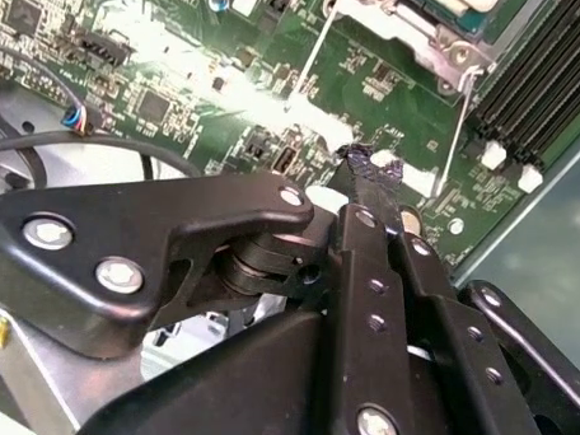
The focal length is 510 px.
camera depth of point <453, 337>:
4 inches
point <289, 342> z-depth:
3 inches
greater camera distance (point <174, 238>, point <489, 244>):
Point <489, 244>
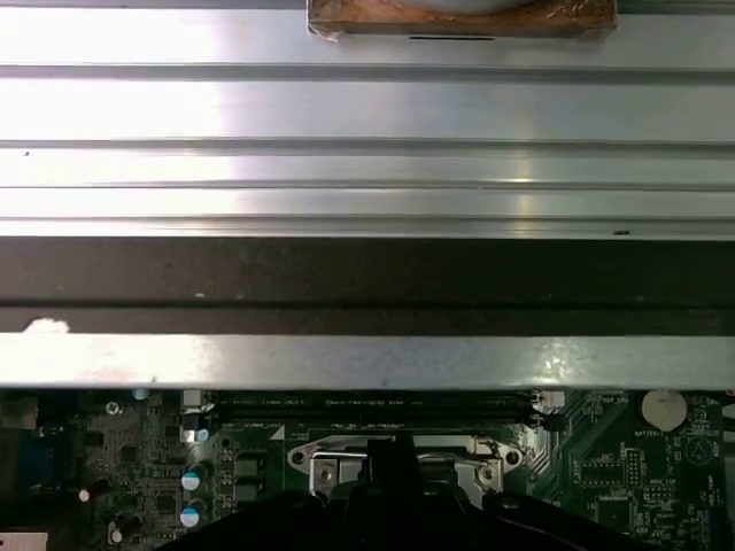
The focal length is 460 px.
camera depth of point <665, 187>:
9 inches
point <680, 173> z-depth:
9 inches
greater camera distance (point <453, 102>, point <710, 300>):
Point <453, 102>
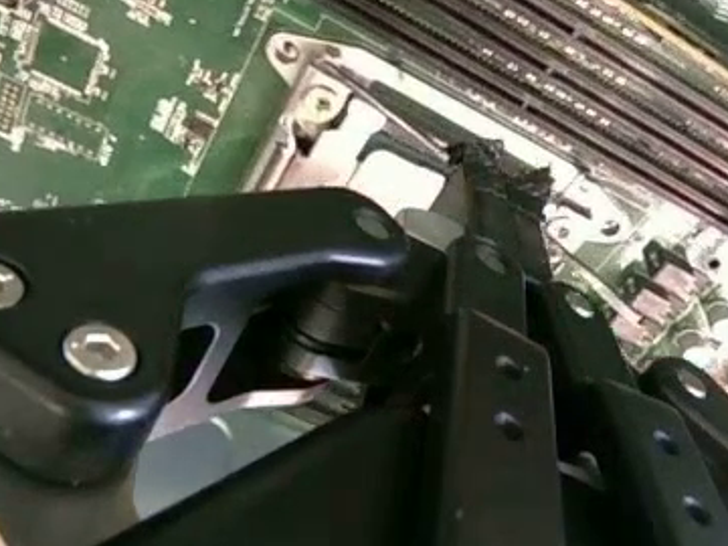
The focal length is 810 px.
camera depth of point <437, 41>:
7 inches
point <460, 45> z-depth:
7 inches
greater camera distance (point <180, 371>, point <694, 304>):
Point <694, 304>
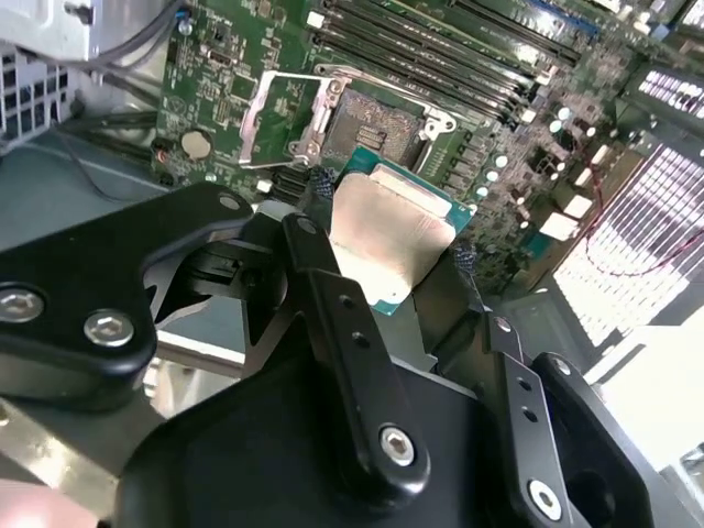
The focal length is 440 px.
camera depth of point <659, 512>:
3 inches
point <261, 179> z-depth:
12 inches
greater camera distance (point <640, 242>, point <395, 161>):
Point <395, 161>
